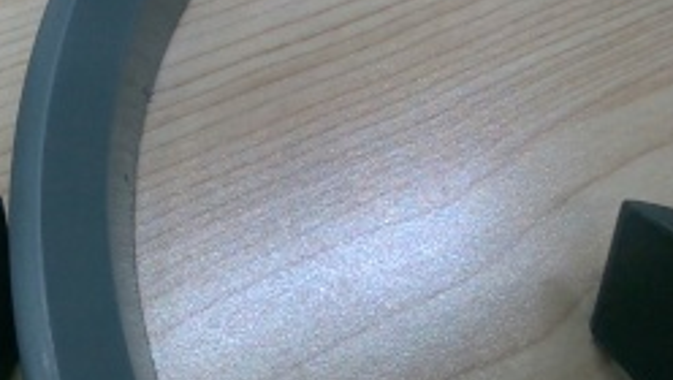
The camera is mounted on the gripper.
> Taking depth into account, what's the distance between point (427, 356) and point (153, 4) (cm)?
Roughly 7.8 cm in a straight line.
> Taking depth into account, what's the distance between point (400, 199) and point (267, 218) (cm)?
Roughly 2.4 cm in a straight line.
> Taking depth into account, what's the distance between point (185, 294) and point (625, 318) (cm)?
Roughly 6.6 cm in a straight line.
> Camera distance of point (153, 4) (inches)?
Point (153, 4) sits about 4.2 in away.
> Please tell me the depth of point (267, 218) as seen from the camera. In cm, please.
Depth: 10.2 cm.
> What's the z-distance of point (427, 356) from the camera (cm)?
Somewhere near 9.5 cm.
